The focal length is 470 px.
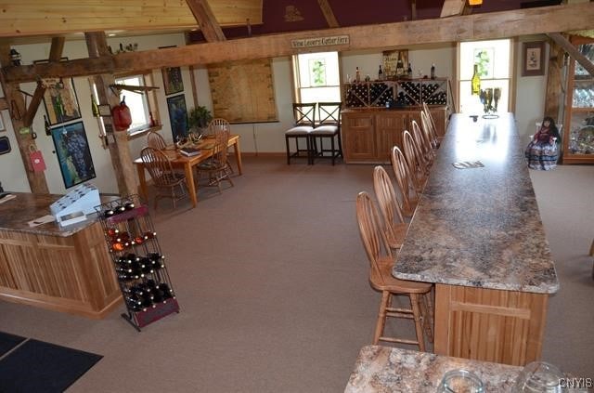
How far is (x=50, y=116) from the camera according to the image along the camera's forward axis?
5.85m

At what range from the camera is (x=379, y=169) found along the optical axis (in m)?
3.37

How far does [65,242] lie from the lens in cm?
375

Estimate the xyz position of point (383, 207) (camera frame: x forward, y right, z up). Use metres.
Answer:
(3.28, 0.61, -0.08)

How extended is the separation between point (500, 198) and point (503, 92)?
5038 millimetres

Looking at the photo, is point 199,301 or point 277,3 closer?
point 199,301

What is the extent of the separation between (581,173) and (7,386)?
6.90 m

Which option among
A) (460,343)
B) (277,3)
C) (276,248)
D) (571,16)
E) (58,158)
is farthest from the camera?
(277,3)

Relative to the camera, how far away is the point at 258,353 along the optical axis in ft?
10.9

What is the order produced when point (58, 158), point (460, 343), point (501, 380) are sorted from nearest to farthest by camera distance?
1. point (501, 380)
2. point (460, 343)
3. point (58, 158)

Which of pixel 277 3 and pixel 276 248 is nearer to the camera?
pixel 276 248

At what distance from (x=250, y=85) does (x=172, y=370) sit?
20.7 feet

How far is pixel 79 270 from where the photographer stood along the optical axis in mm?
3816

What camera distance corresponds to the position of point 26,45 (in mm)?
5516

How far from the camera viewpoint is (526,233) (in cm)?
249

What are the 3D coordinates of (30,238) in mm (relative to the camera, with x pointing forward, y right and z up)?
(3924, -2243, -351)

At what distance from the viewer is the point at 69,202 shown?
12.6ft

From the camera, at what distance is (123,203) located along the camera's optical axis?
3854mm

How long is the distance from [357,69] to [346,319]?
5307mm

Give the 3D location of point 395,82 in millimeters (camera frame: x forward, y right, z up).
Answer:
(7594, 1608, 1857)

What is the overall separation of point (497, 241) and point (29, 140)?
16.5 ft

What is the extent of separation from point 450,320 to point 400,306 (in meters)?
1.47

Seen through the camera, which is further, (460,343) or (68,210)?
(68,210)
